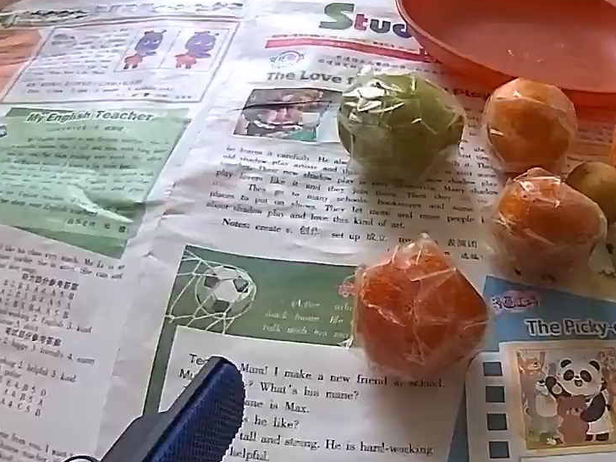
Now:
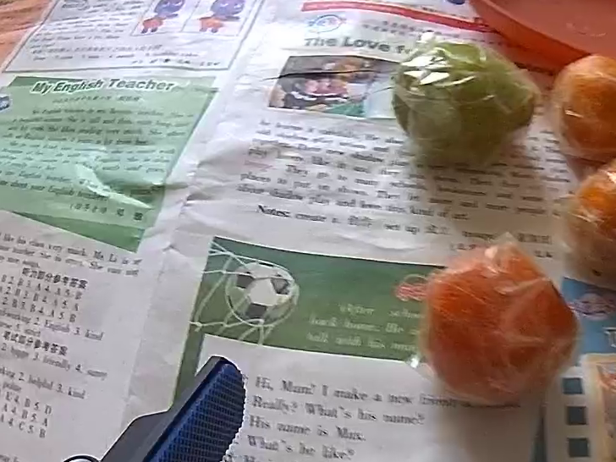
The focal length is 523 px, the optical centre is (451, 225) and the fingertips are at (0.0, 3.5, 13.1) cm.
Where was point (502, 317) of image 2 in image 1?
[413, 301]
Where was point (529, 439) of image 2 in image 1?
[452, 414]
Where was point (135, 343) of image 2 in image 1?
[119, 334]
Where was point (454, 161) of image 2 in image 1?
[392, 177]
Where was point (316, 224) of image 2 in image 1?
[272, 234]
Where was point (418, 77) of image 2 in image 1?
[356, 105]
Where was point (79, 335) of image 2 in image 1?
[71, 329]
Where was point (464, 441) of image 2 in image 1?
[395, 414]
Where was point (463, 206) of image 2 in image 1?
[399, 217]
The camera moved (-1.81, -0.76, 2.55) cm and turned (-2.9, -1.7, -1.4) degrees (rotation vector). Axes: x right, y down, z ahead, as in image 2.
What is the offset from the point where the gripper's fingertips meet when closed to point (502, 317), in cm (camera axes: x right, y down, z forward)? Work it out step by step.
Same point in image 1: (413, 301)
Lens distortion: small
Without the rotation = (413, 301) rotated by (2.9, 1.7, 1.4) degrees = (427, 273)
Shift in x = 427 - 502 = -75 px
Pixels from centre = 427 - 451 = -24 px
Depth = (focal length * move right - pixels from centre * move ahead) / shift = (523 * (-1.81) - (-24) * 2.55) / (-75) = (-946.63 - (-61.2)) / (-75) = -885.43 / (-75) = 11.8 cm
Right of the camera = (x - centre x) * depth / focal length = (502 - 451) * 11.8 / 523 = 1.2 cm
Down from the camera = (y - centre y) * depth / focal length = (317 - 225) * 11.8 / 523 = 2.1 cm
Offset = (right, down, depth) - fingertips = (1.2, 2.1, 11.8) - (0.0, 3.5, 13.1) = (1.2, -1.4, -1.3) cm
Between the fingers? maybe
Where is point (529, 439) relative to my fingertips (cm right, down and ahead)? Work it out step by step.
Same point in image 1: (452, 414)
Lens distortion: too large to triangulate
Depth ~ 13.4 cm
Right of the camera ~ 2.1 cm
Down from the camera ~ 5.9 cm
Offset = (right, down, depth) - fingertips = (2.1, 5.9, 13.4) - (0.0, 3.5, 13.1) = (2.1, 2.4, 0.3) cm
Between the fingers? no
